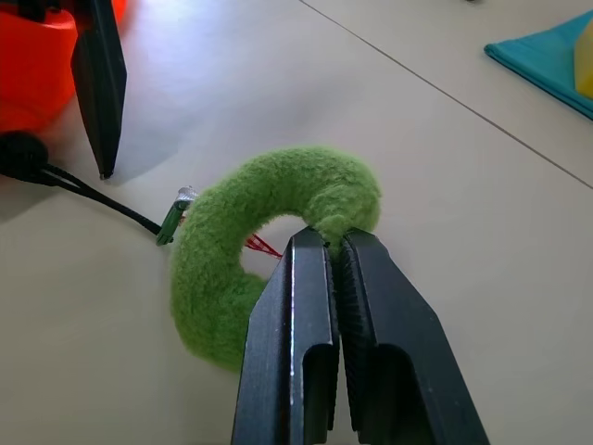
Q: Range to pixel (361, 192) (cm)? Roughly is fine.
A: Its depth is about 10cm.
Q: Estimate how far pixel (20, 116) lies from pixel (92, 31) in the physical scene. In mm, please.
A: ~50mm
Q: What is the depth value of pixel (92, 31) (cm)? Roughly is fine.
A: Approximately 14cm.
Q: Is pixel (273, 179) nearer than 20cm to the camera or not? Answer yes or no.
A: yes
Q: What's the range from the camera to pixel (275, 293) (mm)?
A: Estimated at 71mm.
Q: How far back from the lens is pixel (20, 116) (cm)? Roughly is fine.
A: Depth: 15cm.
